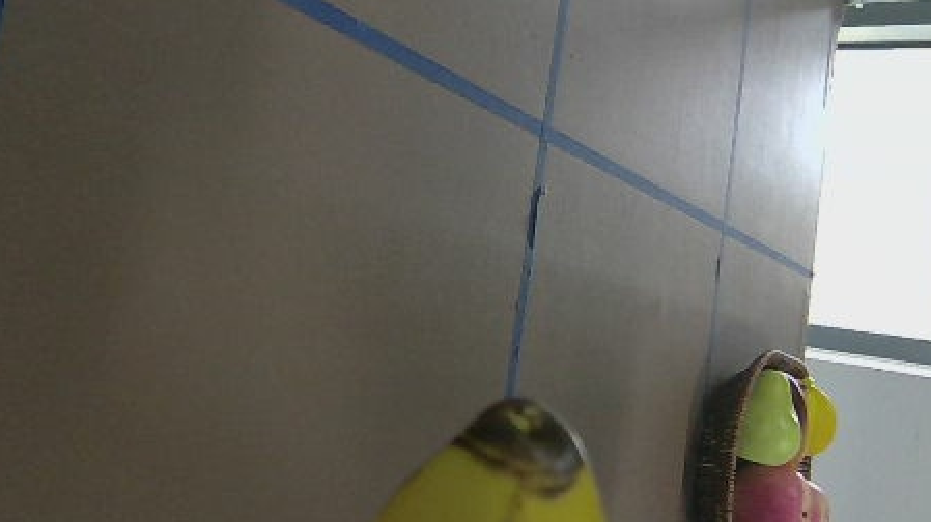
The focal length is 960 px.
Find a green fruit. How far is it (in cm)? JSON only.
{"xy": [772, 427], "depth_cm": 88.7}
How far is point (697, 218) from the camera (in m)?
0.866
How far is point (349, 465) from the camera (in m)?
0.471
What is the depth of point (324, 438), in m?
0.455
